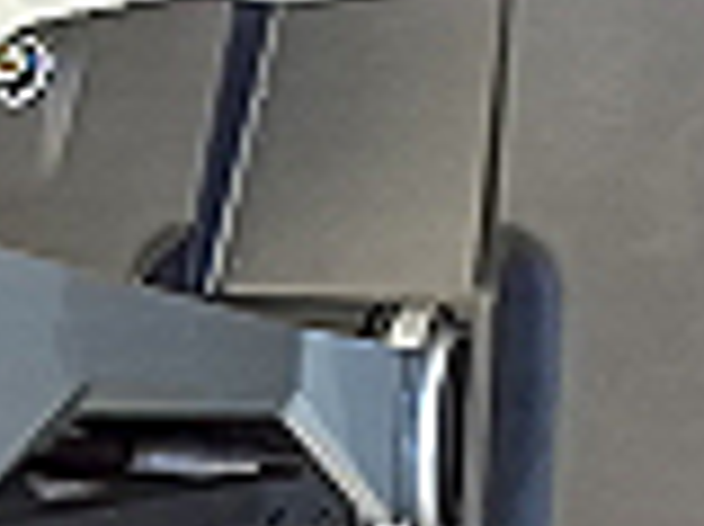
Input: Nearer to camera: the point at <343, 263>, or the point at <289, 57>?
Output: the point at <343, 263>
Input: Would the point at <360, 503> be more than 20 cm from the camera in this shot?
Output: yes
Input: For this image, is the point at <360, 102> less than 70 cm away from the camera?
Output: yes
Input: 18 cm — is the point at <637, 40> closer than that to the camera?
Output: no
Input: The point at <253, 503> — depth (centimeters)?
Output: 28.5 cm
Input: is the point at <378, 147> further away than 22 cm from cam
Output: yes
